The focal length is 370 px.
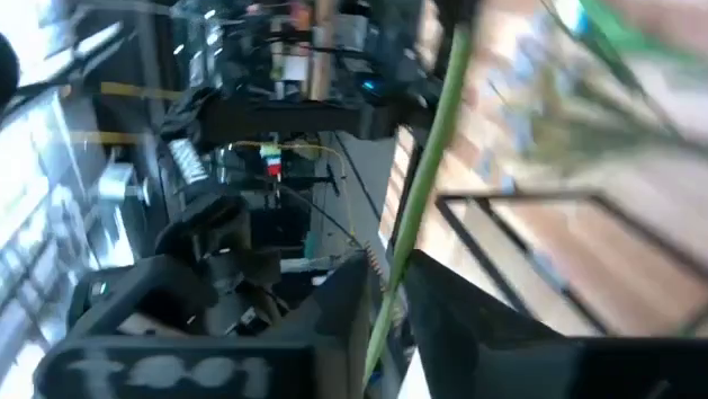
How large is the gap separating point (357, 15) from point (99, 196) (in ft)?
12.076

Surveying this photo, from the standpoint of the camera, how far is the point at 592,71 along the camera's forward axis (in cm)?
35.9

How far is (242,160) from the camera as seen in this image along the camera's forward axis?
4.888 meters

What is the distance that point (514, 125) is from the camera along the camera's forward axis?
467mm

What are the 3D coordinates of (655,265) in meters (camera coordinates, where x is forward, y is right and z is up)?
(0.308, 0.259, -0.057)

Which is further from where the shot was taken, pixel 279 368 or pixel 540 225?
pixel 540 225

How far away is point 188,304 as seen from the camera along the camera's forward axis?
0.193 meters

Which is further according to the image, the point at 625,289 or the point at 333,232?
the point at 333,232

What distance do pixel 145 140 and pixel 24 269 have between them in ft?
5.915

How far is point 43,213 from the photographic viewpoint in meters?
3.589

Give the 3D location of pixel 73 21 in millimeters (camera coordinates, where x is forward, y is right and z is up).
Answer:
(3652, -2817, 1782)

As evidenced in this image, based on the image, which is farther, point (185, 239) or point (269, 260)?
point (269, 260)

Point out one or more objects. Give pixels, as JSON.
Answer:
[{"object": "thin green stem", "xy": [412, 200]}]

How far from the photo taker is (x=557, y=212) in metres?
0.409

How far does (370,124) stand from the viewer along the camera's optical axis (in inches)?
22.63

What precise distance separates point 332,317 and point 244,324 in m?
0.172

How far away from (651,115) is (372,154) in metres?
3.251

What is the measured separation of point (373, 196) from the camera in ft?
11.567
